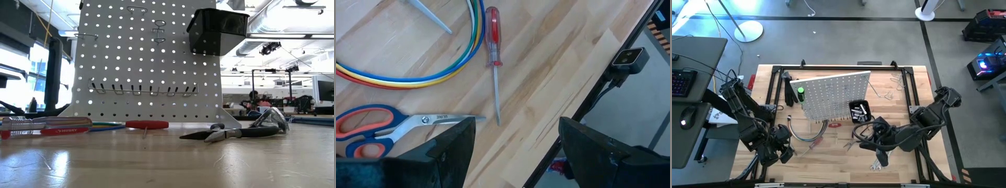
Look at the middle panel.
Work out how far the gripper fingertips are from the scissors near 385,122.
0.219 metres.
